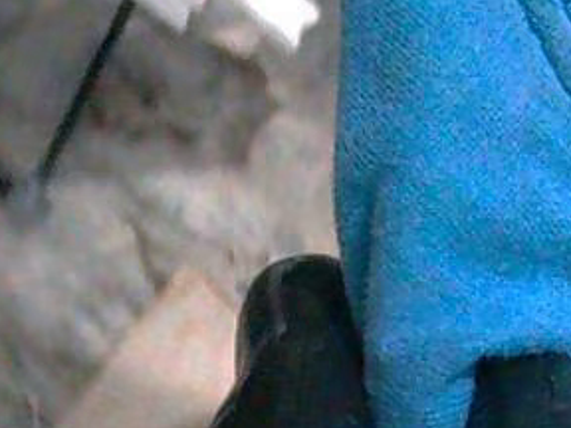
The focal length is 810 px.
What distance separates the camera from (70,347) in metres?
1.163

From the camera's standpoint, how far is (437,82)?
0.266 feet

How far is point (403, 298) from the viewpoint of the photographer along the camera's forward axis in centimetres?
7.0

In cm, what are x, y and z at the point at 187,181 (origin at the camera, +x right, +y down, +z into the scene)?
(-14.0, -4.6, 118.0)

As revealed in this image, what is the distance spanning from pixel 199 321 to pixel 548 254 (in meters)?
1.008

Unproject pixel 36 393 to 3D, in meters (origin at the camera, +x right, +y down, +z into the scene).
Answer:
(-0.355, 0.257, 1.158)

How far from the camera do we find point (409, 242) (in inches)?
2.88

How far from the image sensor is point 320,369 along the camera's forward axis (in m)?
0.067

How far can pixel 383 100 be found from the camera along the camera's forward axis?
82 millimetres

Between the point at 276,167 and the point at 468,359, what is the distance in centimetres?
104.1

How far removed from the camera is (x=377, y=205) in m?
0.078

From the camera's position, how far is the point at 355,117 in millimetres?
84

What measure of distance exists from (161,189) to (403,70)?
1.135 metres

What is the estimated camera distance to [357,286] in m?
0.077

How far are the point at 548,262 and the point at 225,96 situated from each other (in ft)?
3.799

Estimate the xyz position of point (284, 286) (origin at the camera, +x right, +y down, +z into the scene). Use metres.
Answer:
(0.000, 0.007, 0.081)

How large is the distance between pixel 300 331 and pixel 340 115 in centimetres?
2.5

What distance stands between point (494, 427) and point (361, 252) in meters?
0.022
